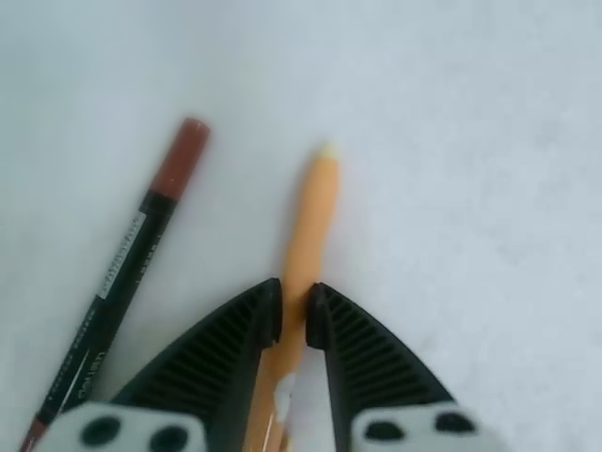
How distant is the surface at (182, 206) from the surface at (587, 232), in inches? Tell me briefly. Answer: roughly 5.6 inches
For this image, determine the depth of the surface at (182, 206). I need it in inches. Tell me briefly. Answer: It's about 6.1 inches away.
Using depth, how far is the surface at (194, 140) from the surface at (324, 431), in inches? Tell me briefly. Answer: 4.3 inches
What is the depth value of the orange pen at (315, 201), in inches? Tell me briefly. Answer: 5.7 inches or so.
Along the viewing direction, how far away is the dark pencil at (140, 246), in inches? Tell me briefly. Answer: 5.7 inches, roughly.
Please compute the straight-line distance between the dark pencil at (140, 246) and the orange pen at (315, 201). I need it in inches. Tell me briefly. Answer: Around 2.4 inches.
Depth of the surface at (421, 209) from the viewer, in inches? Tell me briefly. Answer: I'd say 5.8 inches.
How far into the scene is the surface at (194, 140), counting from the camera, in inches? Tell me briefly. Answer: Approximately 5.8 inches.
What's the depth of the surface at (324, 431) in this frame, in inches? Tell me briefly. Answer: 5.7 inches from the camera.
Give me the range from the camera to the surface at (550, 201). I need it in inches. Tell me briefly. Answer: It's 5.7 inches away.
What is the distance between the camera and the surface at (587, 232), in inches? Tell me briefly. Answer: 5.7 inches or so.
